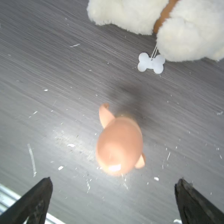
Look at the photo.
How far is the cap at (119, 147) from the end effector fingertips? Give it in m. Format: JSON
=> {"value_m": 0.050}
